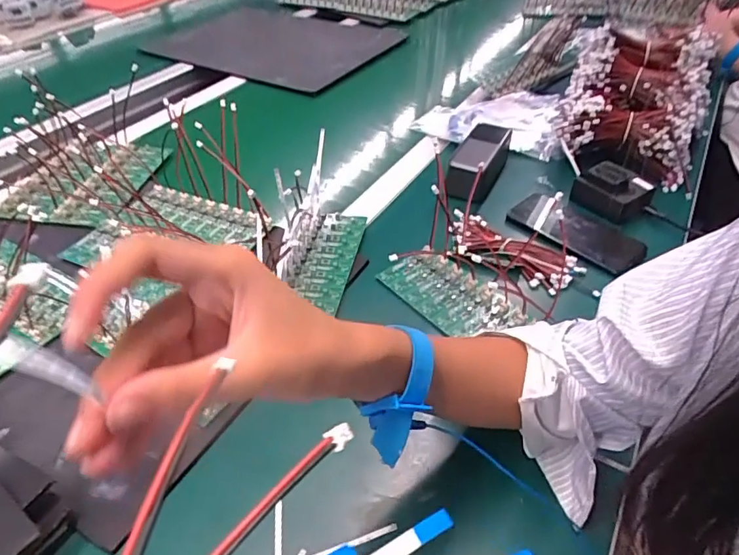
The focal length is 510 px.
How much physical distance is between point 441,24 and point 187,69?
0.774 m

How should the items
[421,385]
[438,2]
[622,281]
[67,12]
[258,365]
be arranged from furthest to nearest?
[438,2] → [67,12] → [622,281] → [421,385] → [258,365]

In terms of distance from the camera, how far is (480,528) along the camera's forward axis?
37.4 cm

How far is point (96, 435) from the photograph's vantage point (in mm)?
178

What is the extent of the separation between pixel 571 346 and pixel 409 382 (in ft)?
0.451

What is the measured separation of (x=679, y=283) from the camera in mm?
306

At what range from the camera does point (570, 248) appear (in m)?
0.580

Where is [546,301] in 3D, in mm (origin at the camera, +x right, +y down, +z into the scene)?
(190, 26, 550)

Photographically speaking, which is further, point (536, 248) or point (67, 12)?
point (67, 12)

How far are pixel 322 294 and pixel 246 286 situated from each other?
0.315 metres

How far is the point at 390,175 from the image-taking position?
2.364 feet

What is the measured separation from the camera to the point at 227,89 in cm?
95.6

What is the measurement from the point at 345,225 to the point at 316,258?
0.070 metres

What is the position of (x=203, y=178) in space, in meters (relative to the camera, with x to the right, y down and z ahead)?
(-0.205, -0.123, 0.633)

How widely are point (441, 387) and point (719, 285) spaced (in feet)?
0.542

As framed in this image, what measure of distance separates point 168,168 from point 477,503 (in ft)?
2.037

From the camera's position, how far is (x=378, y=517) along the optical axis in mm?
382

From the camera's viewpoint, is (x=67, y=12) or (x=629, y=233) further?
(x=67, y=12)

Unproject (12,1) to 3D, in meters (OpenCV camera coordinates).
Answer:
(-0.842, -0.649, 1.205)

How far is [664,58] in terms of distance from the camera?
0.732 meters

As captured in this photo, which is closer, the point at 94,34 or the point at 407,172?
the point at 407,172

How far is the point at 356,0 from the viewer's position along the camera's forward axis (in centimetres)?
127.4

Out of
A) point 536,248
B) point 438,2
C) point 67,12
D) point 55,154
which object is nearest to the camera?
point 536,248
